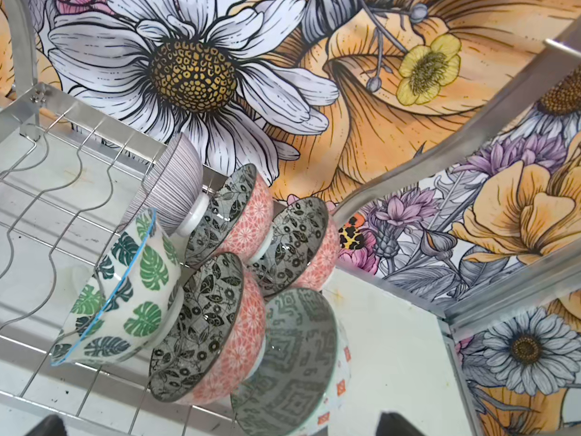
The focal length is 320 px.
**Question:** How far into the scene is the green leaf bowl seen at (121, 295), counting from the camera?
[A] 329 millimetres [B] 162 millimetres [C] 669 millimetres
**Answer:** [B]

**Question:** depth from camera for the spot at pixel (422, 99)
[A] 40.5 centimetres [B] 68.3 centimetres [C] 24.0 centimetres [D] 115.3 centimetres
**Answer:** [A]

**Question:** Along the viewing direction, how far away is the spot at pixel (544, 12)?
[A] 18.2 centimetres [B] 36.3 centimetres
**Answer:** [B]

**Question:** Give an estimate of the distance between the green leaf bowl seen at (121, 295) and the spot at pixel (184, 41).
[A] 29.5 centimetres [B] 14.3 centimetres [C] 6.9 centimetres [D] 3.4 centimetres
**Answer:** [A]

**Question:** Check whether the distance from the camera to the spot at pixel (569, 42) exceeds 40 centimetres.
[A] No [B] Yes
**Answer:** [A]

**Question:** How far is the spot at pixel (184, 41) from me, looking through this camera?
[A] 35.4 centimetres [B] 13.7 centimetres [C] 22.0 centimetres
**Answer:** [A]

